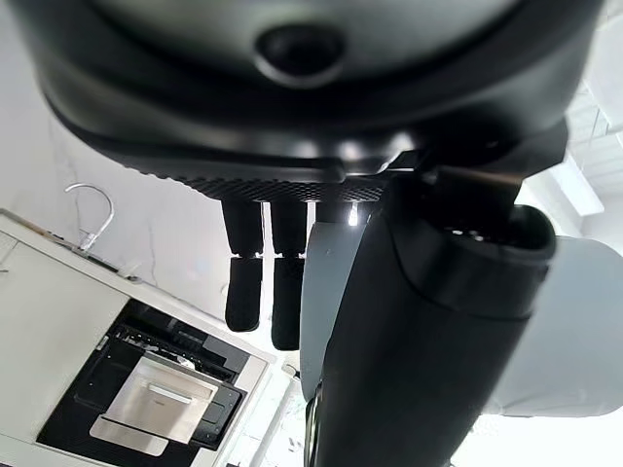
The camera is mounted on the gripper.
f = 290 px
### Can you estimate how far the surface at (534, 289) is from the surface at (28, 323) (centimetres)?
I get 156.5 cm.

### The surface at (447, 314) from the surface at (40, 332), distance (centimetres)?
Looks like 154.0 cm.

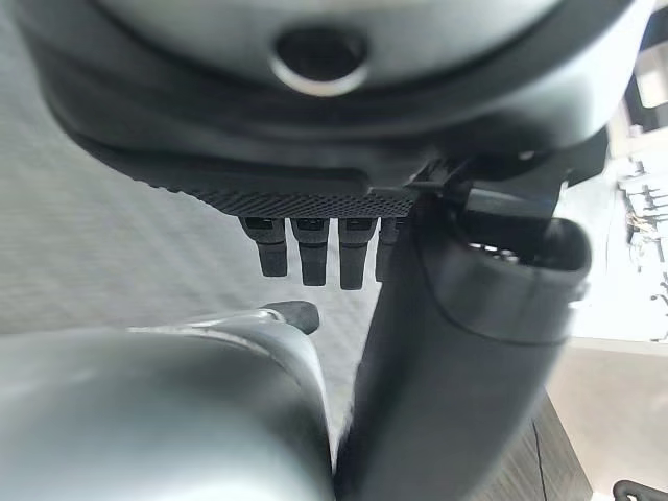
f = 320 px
### Can you estimate how far the surface at (551, 187) is from the surface at (556, 230) (centimetres)?
I get 1.0 cm.

### The surface at (498, 383) from the surface at (147, 291), distance (centimetres)?
Looks like 59.6 cm.

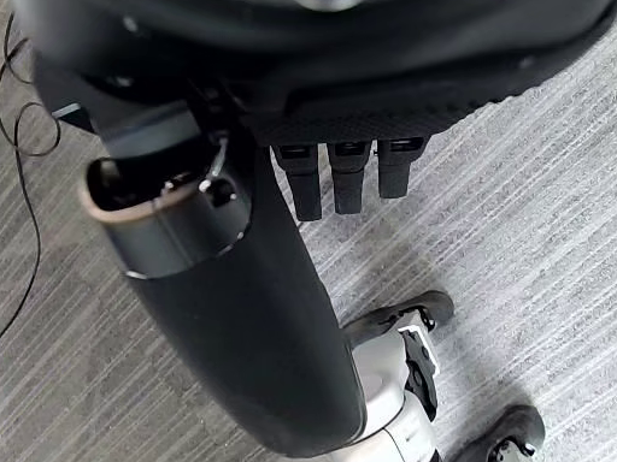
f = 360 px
### Can you estimate how far the surface at (405, 276) is from the surface at (36, 75) (centimetres)?
I get 56.3 cm.

### The surface at (442, 149) from the surface at (277, 433), distance (centimetres)?
Looks like 53.7 cm.

